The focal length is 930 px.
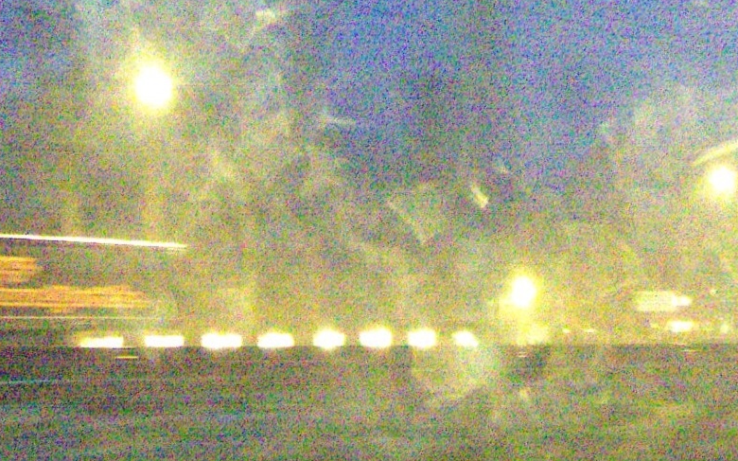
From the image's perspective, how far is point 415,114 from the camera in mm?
12367

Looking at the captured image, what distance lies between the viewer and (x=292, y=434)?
8236mm

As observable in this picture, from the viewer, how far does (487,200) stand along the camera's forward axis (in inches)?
496

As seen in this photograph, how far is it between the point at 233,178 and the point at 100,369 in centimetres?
3524

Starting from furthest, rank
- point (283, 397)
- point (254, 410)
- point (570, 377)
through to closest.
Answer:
1. point (570, 377)
2. point (283, 397)
3. point (254, 410)

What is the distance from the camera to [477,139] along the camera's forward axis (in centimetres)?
1261

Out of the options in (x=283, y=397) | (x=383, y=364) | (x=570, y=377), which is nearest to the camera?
(x=283, y=397)

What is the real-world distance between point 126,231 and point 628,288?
25.0 metres

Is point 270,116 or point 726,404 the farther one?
point 270,116

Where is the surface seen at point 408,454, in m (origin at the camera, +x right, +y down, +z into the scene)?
(0.31, 1.75, 7.54)

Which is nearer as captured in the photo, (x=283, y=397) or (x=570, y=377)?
(x=283, y=397)

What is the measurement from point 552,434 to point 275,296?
37039mm

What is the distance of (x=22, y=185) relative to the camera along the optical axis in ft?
138

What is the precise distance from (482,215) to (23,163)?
34.3 m

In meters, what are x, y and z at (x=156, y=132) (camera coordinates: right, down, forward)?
(-9.52, -4.23, 41.27)

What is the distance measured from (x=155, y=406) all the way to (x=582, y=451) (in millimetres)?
3997

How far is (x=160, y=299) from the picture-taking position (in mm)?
31700

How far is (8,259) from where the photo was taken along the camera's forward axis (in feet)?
93.6

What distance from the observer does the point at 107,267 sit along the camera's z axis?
30.5 metres

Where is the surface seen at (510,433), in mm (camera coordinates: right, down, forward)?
(1341, 1874, 9001)

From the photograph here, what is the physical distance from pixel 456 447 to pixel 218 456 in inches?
87.9

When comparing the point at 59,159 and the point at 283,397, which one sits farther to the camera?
the point at 59,159

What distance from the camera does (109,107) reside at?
38.0 m
